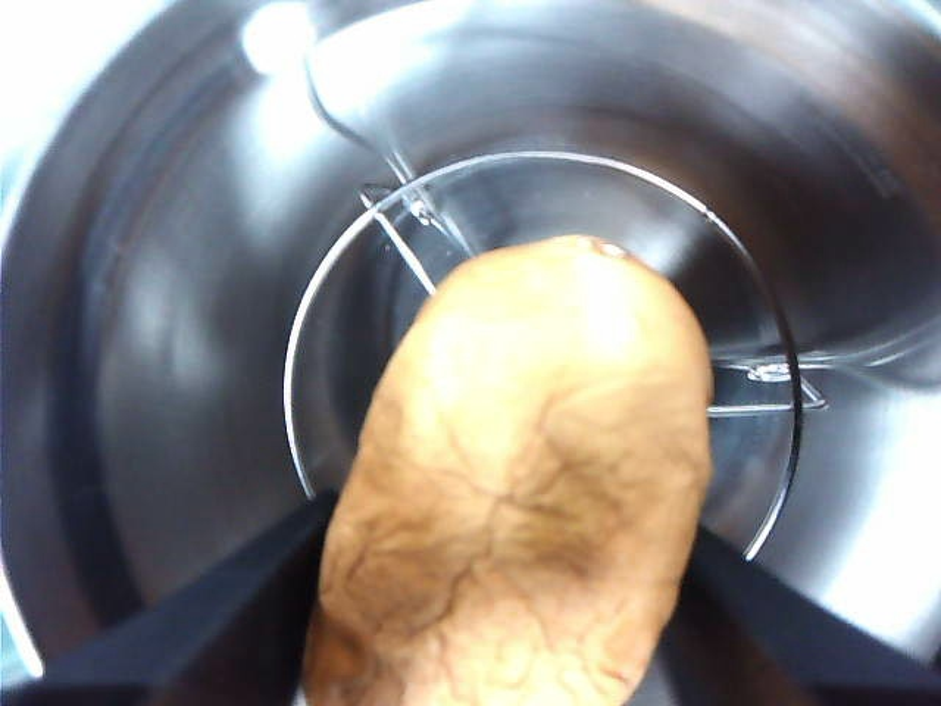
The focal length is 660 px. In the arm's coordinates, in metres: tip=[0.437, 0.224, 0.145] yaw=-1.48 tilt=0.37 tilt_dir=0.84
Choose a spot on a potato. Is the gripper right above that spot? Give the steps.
Potato: at (515, 487)
Where the gripper would land: (487, 510)
Error right in the picture ≈ 0.014 m
Error up in the picture ≈ 0.019 m
Picture right, in the arm's axes = (cos(yaw), sin(yaw)) = (cos(-1.48), sin(-1.48)) = (0.091, -0.996)
Picture up, in the arm's axes = (-sin(yaw), cos(yaw)) = (0.996, 0.091)
Move = error right × picture right + error up × picture up = 0.014 × (0.091, -0.996) + 0.019 × (0.996, 0.091) = (0.020, -0.012) m
Goal = tip + move = (0.437, 0.224) + (0.020, -0.012) = (0.457, 0.212) m
Distance to move = √(0.020² + (-0.012)²) = 0.023 m
Lined up (within 0.02 m)? 0.023 ≥ 0.02, so no
